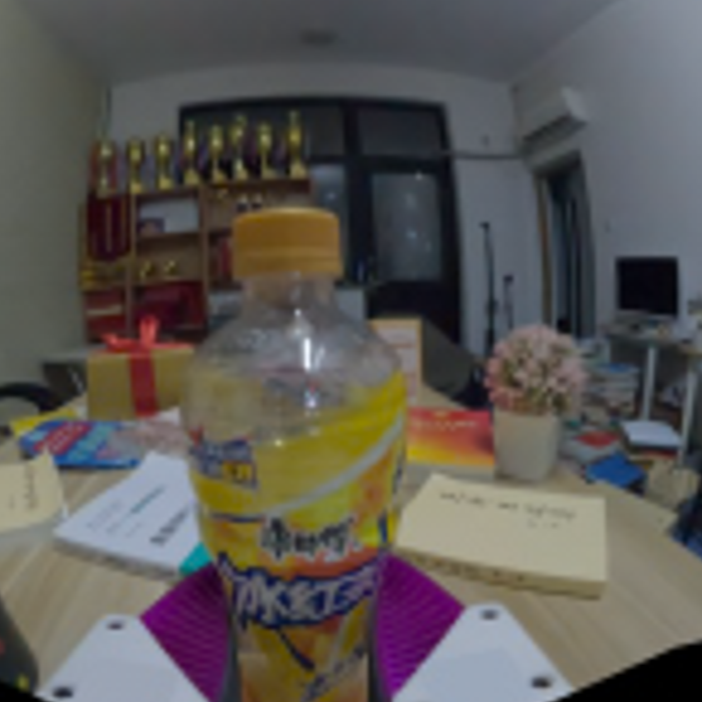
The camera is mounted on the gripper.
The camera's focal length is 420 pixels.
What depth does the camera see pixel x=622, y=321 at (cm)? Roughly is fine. Depth: 241 centimetres.
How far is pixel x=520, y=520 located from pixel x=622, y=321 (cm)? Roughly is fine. 271 centimetres
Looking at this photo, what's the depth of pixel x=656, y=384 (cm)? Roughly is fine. Roughly 221 centimetres from the viewpoint.
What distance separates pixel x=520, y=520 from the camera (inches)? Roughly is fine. That's 13 inches.
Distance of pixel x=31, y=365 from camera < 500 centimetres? Yep
